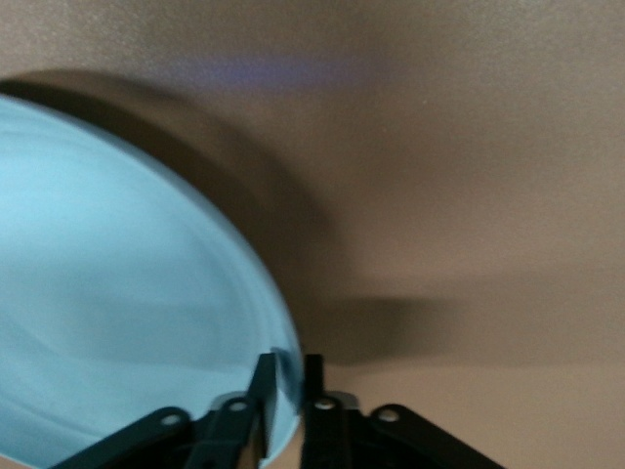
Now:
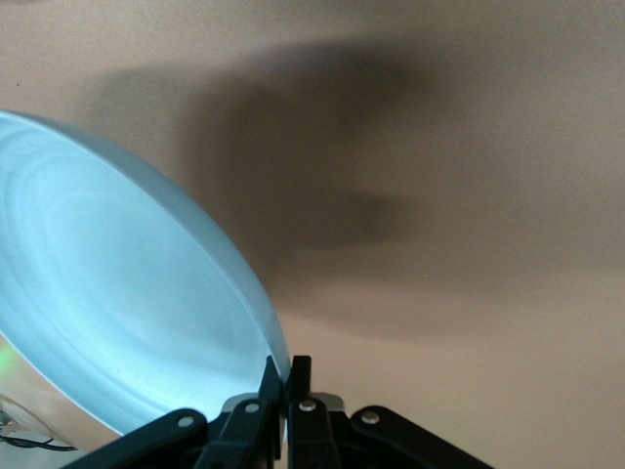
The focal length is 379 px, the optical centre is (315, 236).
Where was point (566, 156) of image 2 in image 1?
[397, 260]
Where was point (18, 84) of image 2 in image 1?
out of view
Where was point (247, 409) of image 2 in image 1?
on the gripper
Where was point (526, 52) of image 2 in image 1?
[325, 142]
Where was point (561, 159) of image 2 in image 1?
[392, 263]
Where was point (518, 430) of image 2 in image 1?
out of view
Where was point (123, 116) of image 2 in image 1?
out of view
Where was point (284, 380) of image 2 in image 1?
on the gripper
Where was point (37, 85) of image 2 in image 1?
out of view
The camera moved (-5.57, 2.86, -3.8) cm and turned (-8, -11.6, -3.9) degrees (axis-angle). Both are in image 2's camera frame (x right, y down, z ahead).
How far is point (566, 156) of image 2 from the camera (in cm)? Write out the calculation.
Match in image 1: (397, 260)
Lens distortion: small
Corrected for the turn = (397, 260) rotated by (8, 11.6, 3.9) degrees = (482, 215)
Disparity in x = 482 − 566 = -84 px
Pixels from centre = 482 − 315 = 167 px
Depth = (focal length × move right − pixels from centre × move ahead) / disparity = (379 × (-5.57) − 167 × (-3.8)) / (-84) = (-2111.03 − (-634.6)) / (-84) = -1476.43 / (-84) = 17.6 cm
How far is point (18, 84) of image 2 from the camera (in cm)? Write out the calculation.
Match in image 1: out of view, so can't triangulate
Depth by eye ≈ 25.4 cm
